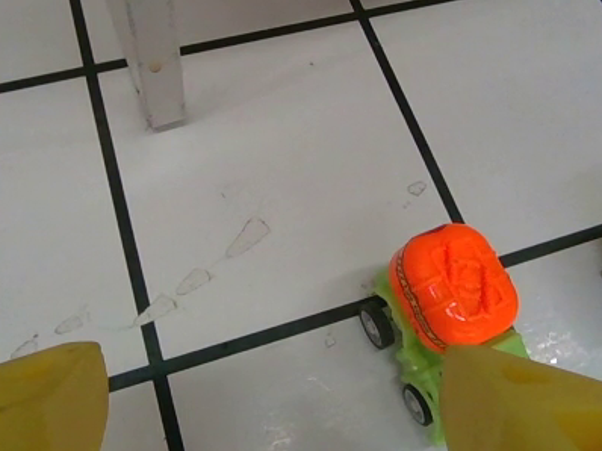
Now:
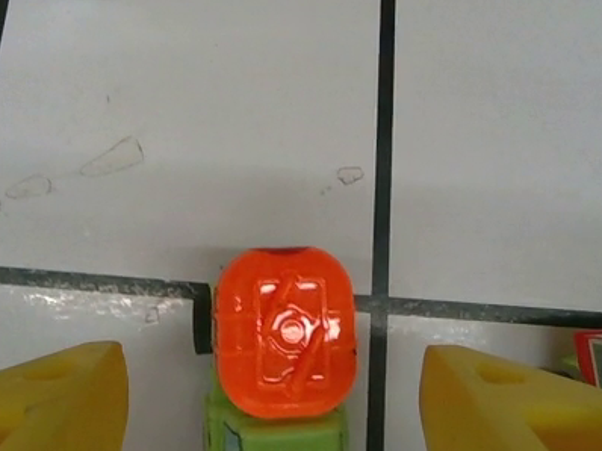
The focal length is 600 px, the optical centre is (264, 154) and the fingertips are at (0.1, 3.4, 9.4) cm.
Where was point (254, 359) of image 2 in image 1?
[455, 302]
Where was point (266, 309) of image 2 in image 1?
[447, 267]
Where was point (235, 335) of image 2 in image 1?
[431, 295]
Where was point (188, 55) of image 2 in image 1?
[267, 144]
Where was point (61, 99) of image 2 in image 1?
[187, 207]
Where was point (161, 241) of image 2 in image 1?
[310, 283]
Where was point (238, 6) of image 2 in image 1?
[286, 100]
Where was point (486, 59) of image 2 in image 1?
[466, 82]
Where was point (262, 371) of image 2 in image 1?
[464, 309]
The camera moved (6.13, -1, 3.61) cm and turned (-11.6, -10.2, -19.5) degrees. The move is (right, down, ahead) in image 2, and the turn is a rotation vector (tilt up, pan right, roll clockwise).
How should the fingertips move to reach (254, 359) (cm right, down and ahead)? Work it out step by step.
In image 1: (455, 302)
Lens distortion: small
Corrected for the turn = (455, 302) rotated by (11.6, 10.2, 19.5) degrees = (525, 260)
Parallax in x = 525 − 254 = 271 px
Pixels from centre = 525 − 264 = 261 px
Depth = (focal length × move right − pixels from centre × move ahead) / parallax = (600 × 6.13 − 261 × 3.61) / 271 = (3678 − 942.21) / 271 = 2735.79 / 271 = 10.1 cm
Right of the camera = (x − centre x) × depth / focal length = (254 − 264) × 10.1 / 600 = -0.2 cm
Down from the camera = (y − centre y) × depth / focal length = (359 − 154) × 10.1 / 600 = 3.5 cm
Offset = (right, down, depth) − fingertips = (-0.2, 3.5, 10.1) − (0.1, 3.4, 9.4) = (-0.3, 0.1, 0.7) cm
Between the fingers? maybe
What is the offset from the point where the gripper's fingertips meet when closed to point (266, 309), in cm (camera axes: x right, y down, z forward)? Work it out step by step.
In image 1: (447, 267)
Lens distortion: small
Corrected for the turn = (447, 267) rotated by (11.6, 10.2, 19.5) degrees = (532, 225)
Parallax in x = 532 − 266 = 266 px
Pixels from centre = 532 − 264 = 268 px
Depth = (focal length × move right − pixels from centre × move ahead) / parallax = (600 × 6.13 − 268 × 3.61) / 266 = (3678 − 967.48) / 266 = 2710.52 / 266 = 10.2 cm
Right of the camera = (x − centre x) × depth / focal length = (266 − 264) × 10.2 / 600 = 0.0 cm
Down from the camera = (y − centre y) × depth / focal length = (309 − 154) × 10.2 / 600 = 2.6 cm
Offset = (right, down, depth) − fingertips = (0.0, 2.6, 10.2) − (0.1, 3.4, 9.4) = (-0.1, -0.8, 0.8) cm
Between the fingers? maybe
